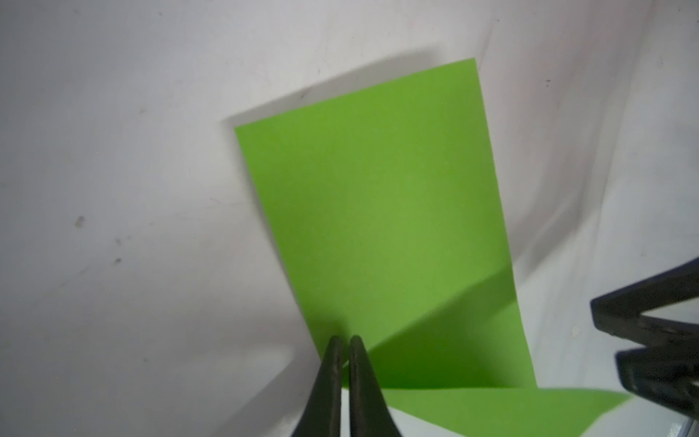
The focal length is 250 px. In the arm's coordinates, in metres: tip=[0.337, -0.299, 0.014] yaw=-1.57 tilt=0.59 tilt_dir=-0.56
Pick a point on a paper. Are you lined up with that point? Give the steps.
Paper: pixel (372, 169)
Going straight down, the gripper lands at: (340, 349)
Error right in the image ≈ 0.012 m
Error up in the image ≈ 0.067 m
Image right, in the arm's axes = (cos(yaw), sin(yaw)) = (cos(-1.57), sin(-1.57)) = (0.001, -1.000)
Image up, in the arm's axes = (-sin(yaw), cos(yaw)) = (1.000, 0.001)
Move = error right * image right + error up * image up = 0.012 * (0.001, -1.000) + 0.067 * (1.000, 0.001) = (0.067, -0.012) m
Target = tip + move = (0.337, -0.299) + (0.067, -0.012) = (0.404, -0.311) m
Length of the move = sqrt(0.067^2 + (-0.012)^2) = 0.068 m
Lined up (within 0.02 m)? 0.068 >= 0.02, so no
